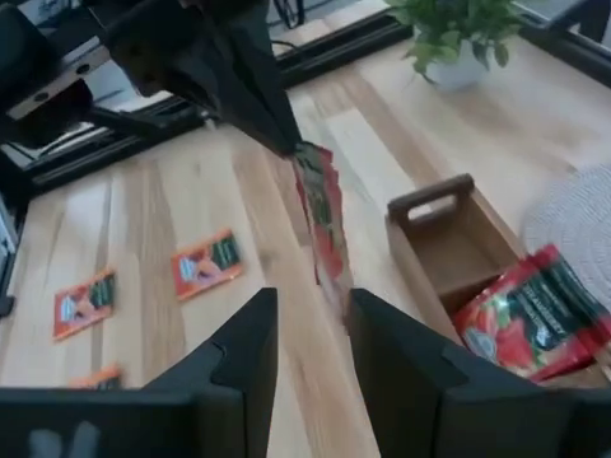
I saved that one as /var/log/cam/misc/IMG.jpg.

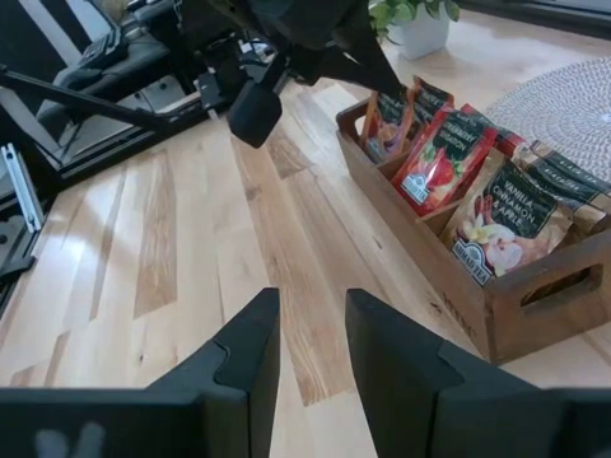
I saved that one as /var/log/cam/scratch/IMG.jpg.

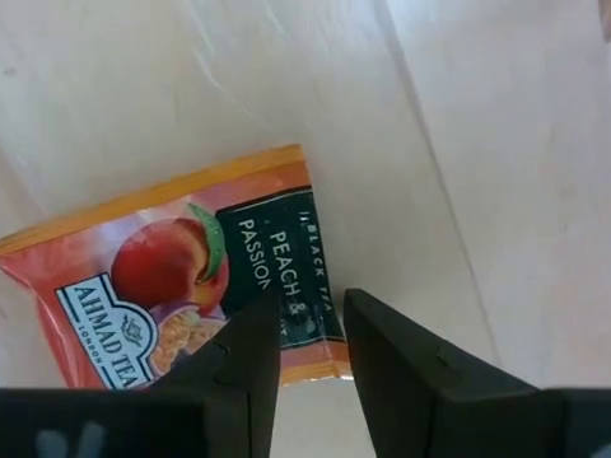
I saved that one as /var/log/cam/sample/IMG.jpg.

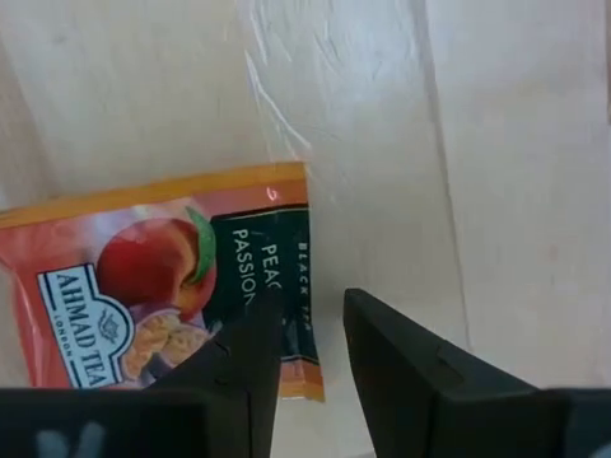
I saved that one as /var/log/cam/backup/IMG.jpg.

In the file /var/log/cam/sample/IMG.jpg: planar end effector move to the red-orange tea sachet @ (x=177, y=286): Left: 3.4 centimeters; up: 0.7 centimeters
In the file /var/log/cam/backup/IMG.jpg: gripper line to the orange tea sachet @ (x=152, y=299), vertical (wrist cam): Up: 0.5 centimeters
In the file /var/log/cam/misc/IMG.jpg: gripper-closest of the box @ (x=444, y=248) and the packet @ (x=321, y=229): The packet
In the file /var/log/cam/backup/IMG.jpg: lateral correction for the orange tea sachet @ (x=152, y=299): Left: 4.0 centimeters
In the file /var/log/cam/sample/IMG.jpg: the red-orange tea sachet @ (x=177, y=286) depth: 10.2 centimeters
